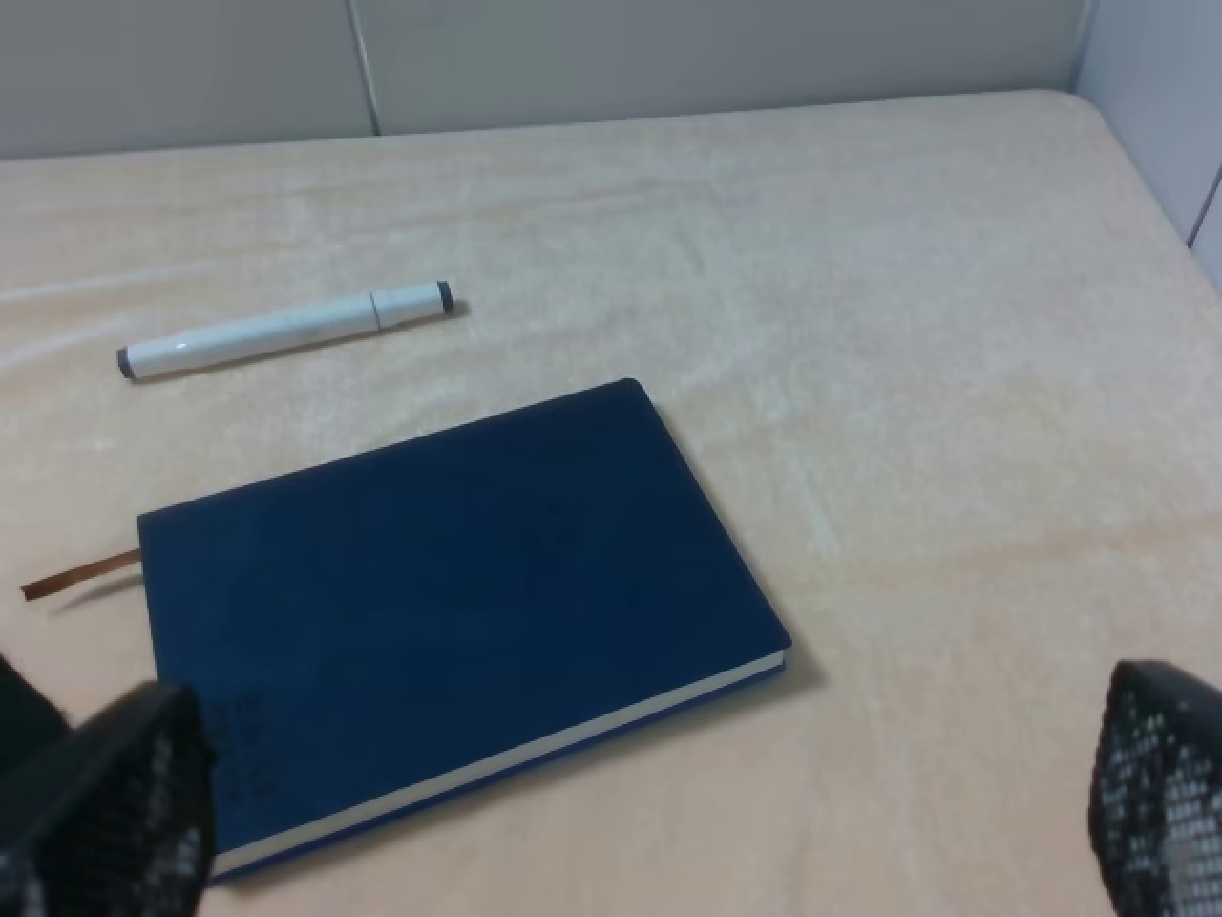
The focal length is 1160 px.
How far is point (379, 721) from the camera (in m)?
0.389
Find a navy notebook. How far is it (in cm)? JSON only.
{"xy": [405, 621], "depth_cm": 41.5}
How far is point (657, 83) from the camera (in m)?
0.640
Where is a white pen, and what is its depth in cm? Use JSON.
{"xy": [379, 310], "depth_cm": 53.2}
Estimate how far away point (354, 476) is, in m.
0.463
